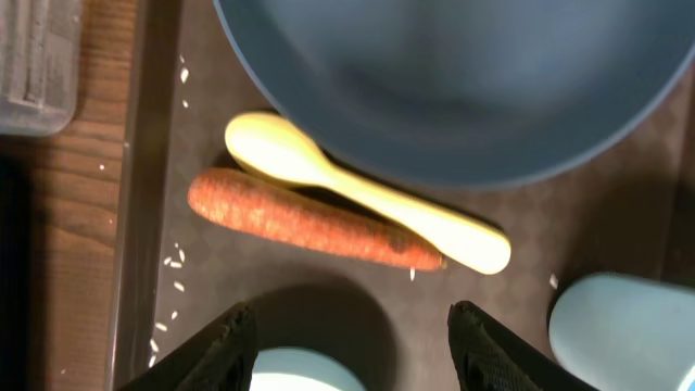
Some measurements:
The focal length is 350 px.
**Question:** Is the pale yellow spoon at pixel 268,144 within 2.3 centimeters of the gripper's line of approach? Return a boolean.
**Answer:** false

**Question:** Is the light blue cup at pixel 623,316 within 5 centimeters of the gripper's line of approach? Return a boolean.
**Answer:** false

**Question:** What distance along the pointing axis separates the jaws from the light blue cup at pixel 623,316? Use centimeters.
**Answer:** 3.8 centimeters

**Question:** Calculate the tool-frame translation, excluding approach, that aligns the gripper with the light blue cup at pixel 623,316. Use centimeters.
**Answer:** right: 11.5 centimeters, down: 3.7 centimeters

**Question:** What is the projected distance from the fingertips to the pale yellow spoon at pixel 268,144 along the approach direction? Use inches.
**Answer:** 4.0 inches

